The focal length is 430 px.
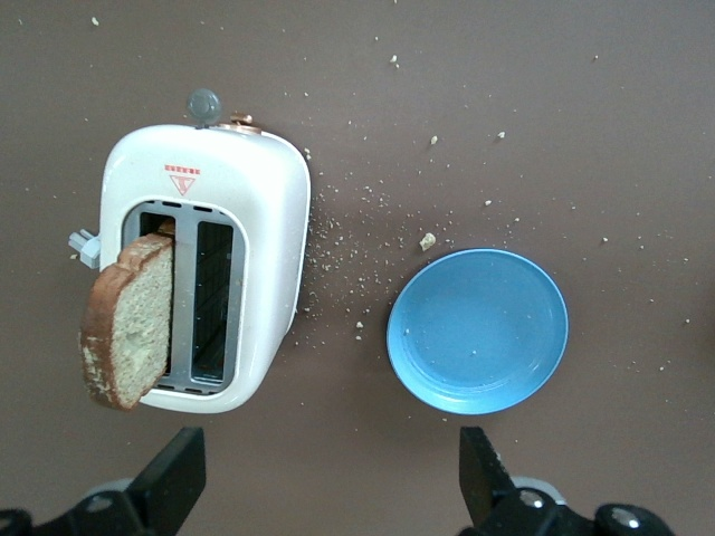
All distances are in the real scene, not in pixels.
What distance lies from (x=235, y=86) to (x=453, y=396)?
410mm

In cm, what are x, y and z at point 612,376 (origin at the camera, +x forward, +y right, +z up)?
(51.2, 30.0, -12.4)

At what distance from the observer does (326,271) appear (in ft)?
1.56

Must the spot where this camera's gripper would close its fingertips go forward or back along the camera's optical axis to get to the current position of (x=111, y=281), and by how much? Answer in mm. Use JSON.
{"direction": "forward", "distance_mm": 87}

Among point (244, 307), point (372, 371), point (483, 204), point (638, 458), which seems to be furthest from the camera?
point (638, 458)

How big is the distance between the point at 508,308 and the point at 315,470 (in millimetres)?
317

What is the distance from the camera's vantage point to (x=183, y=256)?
12.22 inches

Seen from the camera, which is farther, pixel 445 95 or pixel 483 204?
pixel 483 204

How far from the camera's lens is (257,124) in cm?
43.3

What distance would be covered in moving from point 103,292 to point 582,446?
1.827 ft

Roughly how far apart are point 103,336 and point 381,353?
315mm

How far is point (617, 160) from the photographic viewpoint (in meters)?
0.44

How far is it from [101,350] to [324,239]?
0.26m

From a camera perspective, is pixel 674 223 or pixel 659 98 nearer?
pixel 659 98

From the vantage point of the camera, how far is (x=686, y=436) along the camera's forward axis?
1.754 feet

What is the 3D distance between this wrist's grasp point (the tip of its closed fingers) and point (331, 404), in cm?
37.4

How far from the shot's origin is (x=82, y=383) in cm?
51.8

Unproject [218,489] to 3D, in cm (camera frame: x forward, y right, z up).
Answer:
(56.2, -18.7, -28.4)

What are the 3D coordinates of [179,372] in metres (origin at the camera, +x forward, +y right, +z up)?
(0.336, -0.142, -0.078)

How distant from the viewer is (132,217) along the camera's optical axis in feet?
0.99

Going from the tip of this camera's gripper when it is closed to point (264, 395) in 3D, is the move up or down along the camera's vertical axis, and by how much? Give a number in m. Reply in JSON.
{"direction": "down", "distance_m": 0.087}

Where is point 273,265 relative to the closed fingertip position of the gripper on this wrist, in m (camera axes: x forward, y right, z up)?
(0.155, -0.055, 0.068)

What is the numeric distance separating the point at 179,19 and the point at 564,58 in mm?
370

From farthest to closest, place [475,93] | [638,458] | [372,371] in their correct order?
[638,458] > [372,371] > [475,93]

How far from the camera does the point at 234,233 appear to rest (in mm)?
305

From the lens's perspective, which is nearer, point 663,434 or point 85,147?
point 85,147

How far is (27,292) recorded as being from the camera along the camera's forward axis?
1.587 feet
